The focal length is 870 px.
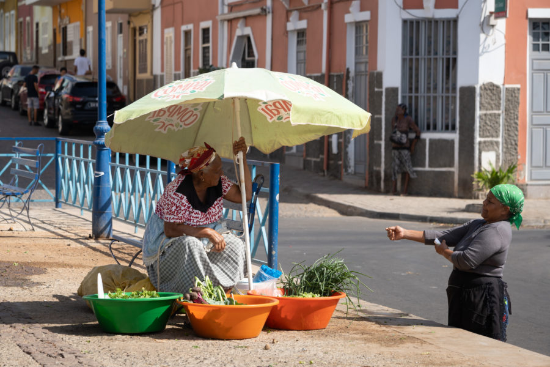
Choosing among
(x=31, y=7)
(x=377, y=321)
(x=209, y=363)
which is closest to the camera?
(x=209, y=363)

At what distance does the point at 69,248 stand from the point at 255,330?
4523 mm

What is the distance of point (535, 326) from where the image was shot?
7.14m

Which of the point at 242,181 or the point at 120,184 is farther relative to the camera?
the point at 120,184

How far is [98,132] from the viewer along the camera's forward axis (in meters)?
10.3

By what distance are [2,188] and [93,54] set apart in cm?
2626

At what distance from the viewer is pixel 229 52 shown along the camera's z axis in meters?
25.0

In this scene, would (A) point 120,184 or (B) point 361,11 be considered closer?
(A) point 120,184

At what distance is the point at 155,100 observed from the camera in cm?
570

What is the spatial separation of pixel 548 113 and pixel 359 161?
4.08 m

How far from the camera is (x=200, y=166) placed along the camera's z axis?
6379 mm

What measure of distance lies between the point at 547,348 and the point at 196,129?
3.24 m

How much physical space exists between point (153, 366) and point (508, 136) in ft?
41.9

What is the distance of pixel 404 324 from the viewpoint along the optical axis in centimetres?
630

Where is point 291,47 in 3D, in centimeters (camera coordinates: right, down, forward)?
(42, -338, 2161)

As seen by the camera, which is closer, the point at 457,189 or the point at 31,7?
the point at 457,189

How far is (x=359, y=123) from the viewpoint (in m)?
5.92

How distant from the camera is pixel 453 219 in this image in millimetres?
13906

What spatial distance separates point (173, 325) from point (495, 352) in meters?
2.21

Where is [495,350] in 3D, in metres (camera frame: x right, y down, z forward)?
(1.38, 1.04, 5.43)

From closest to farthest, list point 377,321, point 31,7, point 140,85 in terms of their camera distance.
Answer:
1. point 377,321
2. point 140,85
3. point 31,7

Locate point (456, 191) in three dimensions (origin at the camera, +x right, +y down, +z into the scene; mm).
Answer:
(3458, 146, 16609)

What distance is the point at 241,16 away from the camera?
942 inches
